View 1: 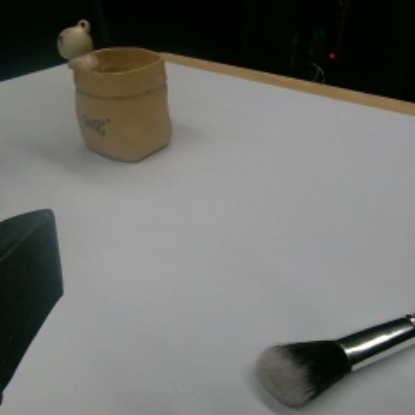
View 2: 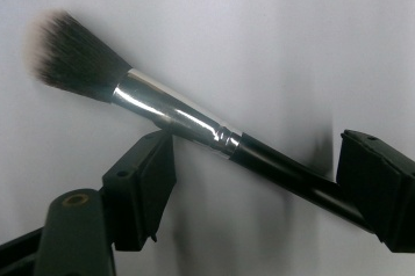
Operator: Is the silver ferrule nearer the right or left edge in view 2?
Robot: left
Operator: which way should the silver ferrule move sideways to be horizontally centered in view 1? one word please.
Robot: left
